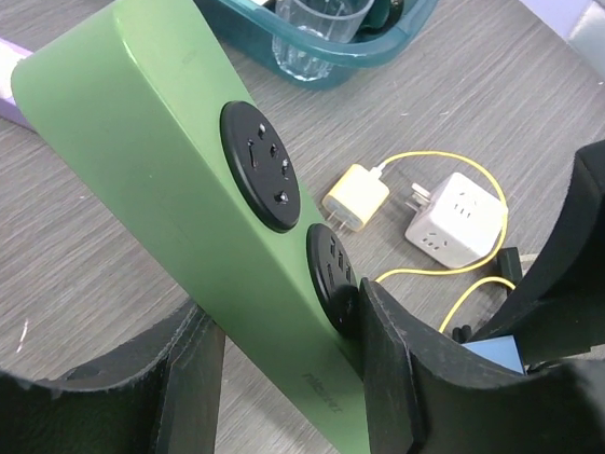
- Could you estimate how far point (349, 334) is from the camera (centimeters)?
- I'd estimate 12.9 cm.
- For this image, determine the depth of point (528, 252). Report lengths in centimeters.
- The depth is 42.2 cm.
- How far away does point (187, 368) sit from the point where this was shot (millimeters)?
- Approximately 91 mm.
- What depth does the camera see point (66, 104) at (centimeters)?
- I'd estimate 8.0 cm.
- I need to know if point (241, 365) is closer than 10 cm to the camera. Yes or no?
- no
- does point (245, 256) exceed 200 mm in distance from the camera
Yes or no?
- no
